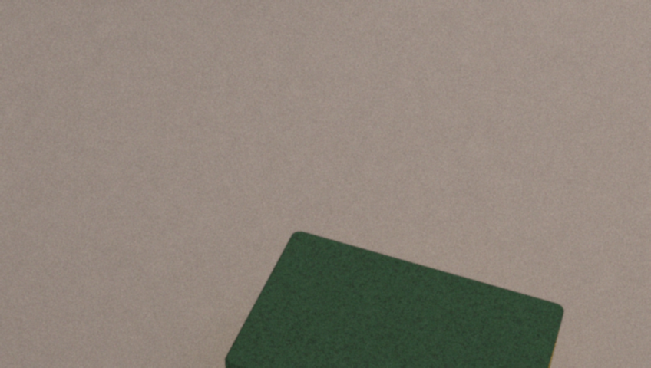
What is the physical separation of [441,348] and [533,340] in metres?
0.029

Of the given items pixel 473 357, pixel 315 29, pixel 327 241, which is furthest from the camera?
pixel 315 29

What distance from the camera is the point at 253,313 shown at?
0.363 meters

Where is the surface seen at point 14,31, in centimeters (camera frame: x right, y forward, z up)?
(-14.3, 52.7, 7.0)

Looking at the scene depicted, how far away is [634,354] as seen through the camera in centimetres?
40.0

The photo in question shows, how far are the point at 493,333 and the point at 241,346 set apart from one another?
0.079 metres

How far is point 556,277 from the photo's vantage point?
425 mm

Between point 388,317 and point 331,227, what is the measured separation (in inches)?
3.36

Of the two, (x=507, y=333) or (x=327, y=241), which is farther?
(x=327, y=241)

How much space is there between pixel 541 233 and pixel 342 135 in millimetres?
94

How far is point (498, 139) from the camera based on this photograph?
1.570 feet

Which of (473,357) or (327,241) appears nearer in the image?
(473,357)

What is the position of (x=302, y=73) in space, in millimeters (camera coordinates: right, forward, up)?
(-10, 508, 49)

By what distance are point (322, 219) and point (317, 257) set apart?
0.066 metres

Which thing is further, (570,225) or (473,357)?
(570,225)

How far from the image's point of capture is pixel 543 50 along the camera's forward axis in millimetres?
522

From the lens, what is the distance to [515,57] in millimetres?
518

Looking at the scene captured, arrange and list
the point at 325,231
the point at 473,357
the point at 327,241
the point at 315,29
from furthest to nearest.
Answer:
the point at 315,29
the point at 325,231
the point at 327,241
the point at 473,357

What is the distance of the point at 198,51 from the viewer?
1.700 feet

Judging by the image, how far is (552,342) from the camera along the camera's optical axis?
0.356 meters

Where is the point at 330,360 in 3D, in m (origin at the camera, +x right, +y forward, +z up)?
(0.002, 0.350, -0.054)

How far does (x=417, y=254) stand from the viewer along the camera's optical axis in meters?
0.432

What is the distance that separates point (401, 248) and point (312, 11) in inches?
6.07
